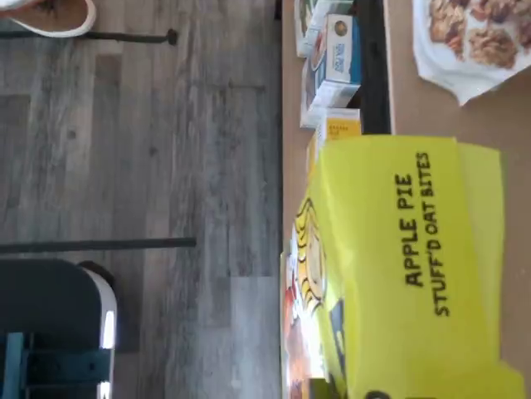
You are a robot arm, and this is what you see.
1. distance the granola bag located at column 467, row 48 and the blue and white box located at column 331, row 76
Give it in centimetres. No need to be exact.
about 55 cm
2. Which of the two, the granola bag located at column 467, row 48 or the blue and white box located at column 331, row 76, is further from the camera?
the blue and white box
